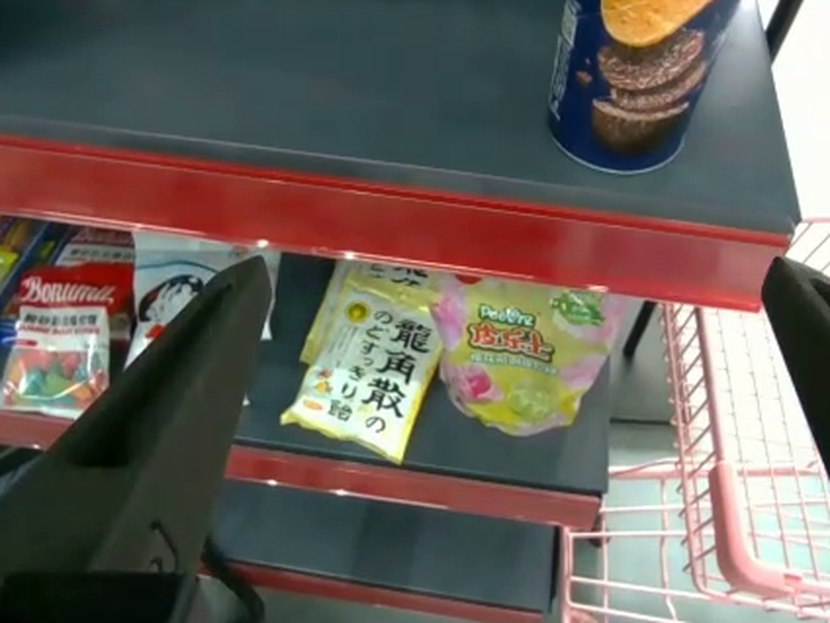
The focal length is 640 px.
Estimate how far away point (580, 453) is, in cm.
65.4
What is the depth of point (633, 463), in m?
1.157
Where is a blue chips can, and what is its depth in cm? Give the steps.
Location: (643, 47)
Endpoints: (558, 37), (711, 65)
Apparent span = sqrt((711 - 558)^2 + (65 - 37)^2) = 156 px
True span: about 6.2 cm
Depth = focal length * true span / apparent span = 640 * 6.2 / 156 = 25.4 cm
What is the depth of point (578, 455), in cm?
65.4
